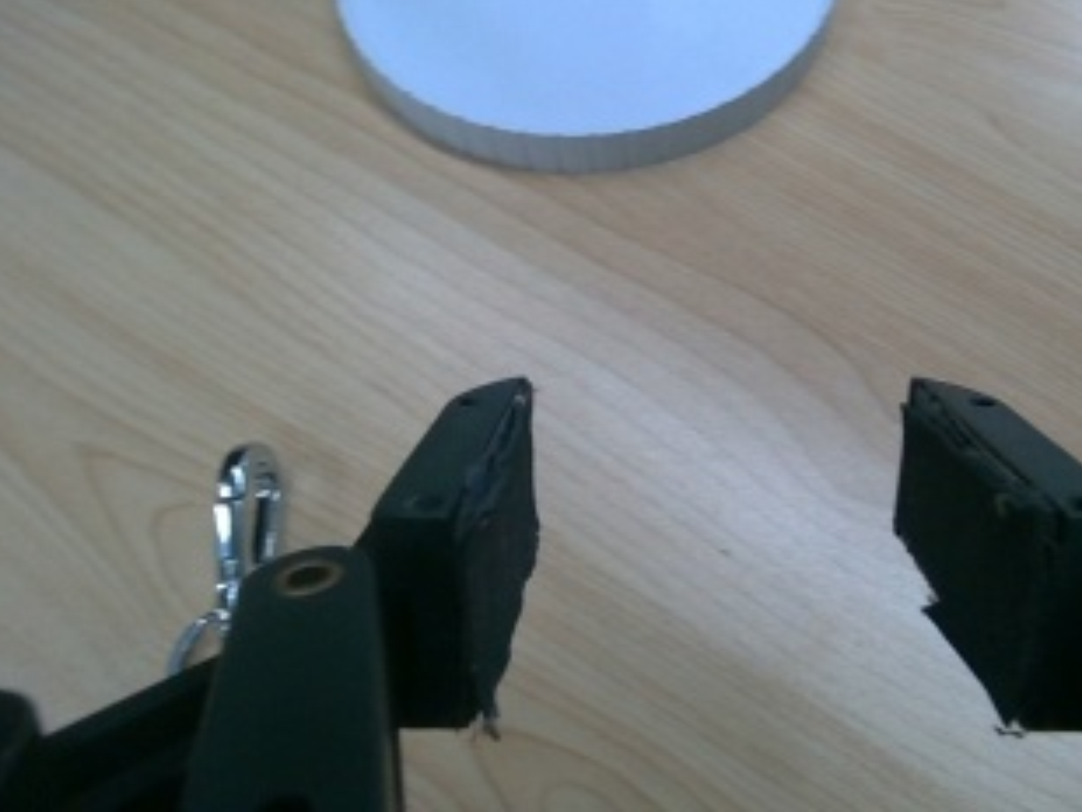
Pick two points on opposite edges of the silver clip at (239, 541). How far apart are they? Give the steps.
Physical size ≈ 4.6 cm
Edge pixels: (215, 635), (265, 445)
Size in pixels = √((265 − 215)² + (635 − 445)²) = 196 px
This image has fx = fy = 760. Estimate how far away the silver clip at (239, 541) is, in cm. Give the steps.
Depth = focal length × physical size / size in pixels = 760 × 4.6 / 196 = 17.8 cm
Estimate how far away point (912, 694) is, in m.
0.171
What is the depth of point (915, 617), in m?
0.178
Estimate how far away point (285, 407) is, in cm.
20.1
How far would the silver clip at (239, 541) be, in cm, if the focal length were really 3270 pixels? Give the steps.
Depth = focal length × physical size / size in pixels = 3270 × 4.6 / 196 = 76.7 cm
